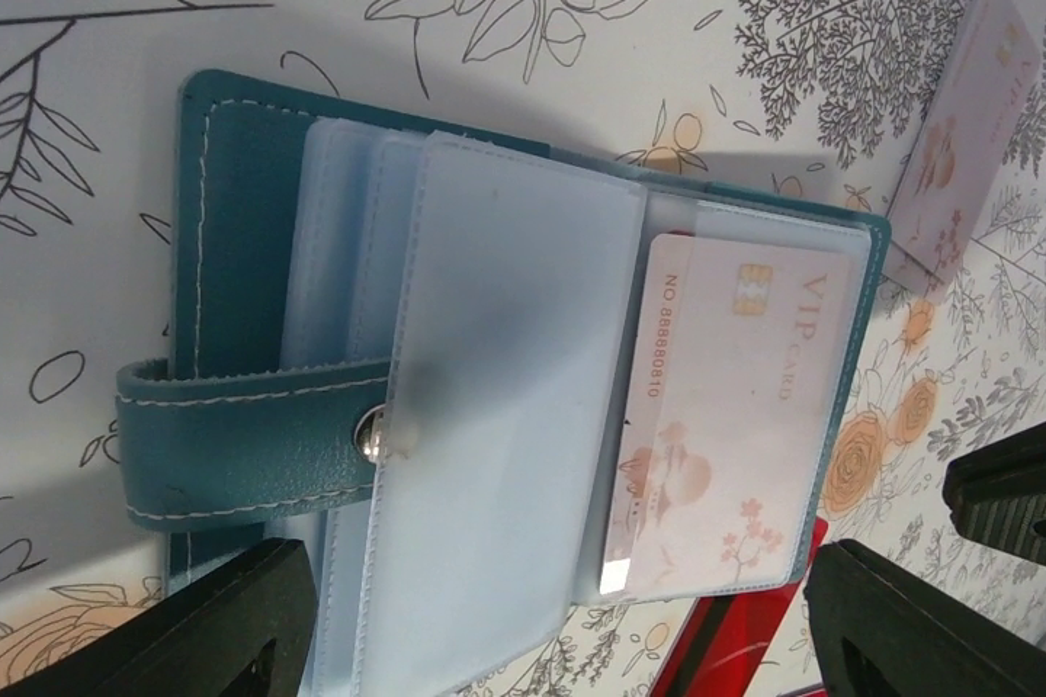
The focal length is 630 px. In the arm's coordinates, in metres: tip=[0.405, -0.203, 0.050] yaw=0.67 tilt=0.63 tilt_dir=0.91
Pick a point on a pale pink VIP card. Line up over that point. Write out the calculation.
Pale pink VIP card: pixel (725, 421)
Where the gripper would land: (493, 512)
Gap right in the image ≈ 0.064 m
Gap up in the image ≈ 0.000 m
Image right, in the arm's axes = (cos(yaw), sin(yaw)) = (cos(0.67), sin(0.67)) = (0.784, 0.621)
Image up, in the arm's axes = (-sin(yaw), cos(yaw)) = (-0.621, 0.784)
Move = gap right × image right + gap up × image up = 0.064 × (0.784, 0.621) + 0.000 × (-0.621, 0.784) = (0.050, 0.040) m
Goal = tip + move = (0.405, -0.203) + (0.050, 0.040) = (0.455, -0.163) m
Length of the move = √(0.050² + 0.040²) = 0.064 m
Already lined up (within 0.02 m)? 0.064 ≥ 0.02, so no
